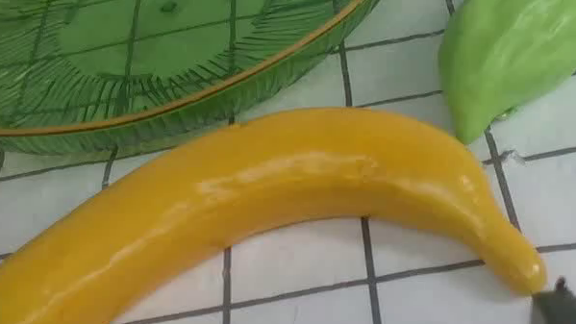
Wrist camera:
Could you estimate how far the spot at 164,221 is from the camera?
10.6in

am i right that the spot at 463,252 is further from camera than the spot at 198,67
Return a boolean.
false

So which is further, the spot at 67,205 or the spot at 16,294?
the spot at 67,205

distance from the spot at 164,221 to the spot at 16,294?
1.9in

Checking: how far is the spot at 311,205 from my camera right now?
11.0in

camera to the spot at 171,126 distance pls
12.4in

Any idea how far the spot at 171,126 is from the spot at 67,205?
2.1in

